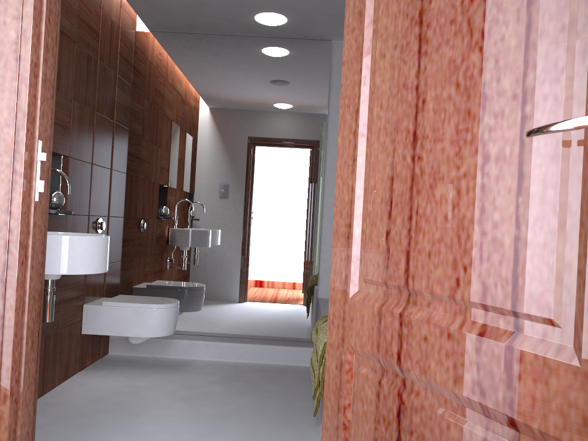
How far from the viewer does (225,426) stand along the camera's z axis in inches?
97.7

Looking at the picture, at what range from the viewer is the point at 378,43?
1.01 metres

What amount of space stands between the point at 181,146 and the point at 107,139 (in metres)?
0.56

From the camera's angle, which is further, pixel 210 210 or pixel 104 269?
pixel 210 210

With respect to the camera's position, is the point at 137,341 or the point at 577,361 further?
the point at 137,341

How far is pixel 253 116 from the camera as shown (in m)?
3.82

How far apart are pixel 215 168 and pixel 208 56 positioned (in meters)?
0.82

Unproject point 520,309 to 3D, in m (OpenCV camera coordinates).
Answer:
(0.29, 0.11, 0.67)

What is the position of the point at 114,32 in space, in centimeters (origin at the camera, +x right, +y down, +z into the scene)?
(-118, -123, 344)

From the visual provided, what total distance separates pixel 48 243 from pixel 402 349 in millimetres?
1802

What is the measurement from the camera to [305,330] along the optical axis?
12.5ft

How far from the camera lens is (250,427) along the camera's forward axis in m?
2.49

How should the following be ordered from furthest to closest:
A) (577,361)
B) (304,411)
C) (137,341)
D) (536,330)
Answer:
(137,341)
(304,411)
(536,330)
(577,361)

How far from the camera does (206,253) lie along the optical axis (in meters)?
3.81

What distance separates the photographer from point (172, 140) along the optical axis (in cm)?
382

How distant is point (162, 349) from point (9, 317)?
262 cm

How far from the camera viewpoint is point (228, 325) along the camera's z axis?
3804 mm

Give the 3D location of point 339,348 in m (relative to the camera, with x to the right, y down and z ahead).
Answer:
(0.09, 0.26, 1.07)

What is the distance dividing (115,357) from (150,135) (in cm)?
158

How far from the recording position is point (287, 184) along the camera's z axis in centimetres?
381

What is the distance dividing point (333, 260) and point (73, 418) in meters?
1.96

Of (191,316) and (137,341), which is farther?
(191,316)

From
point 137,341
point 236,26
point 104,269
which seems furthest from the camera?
point 236,26
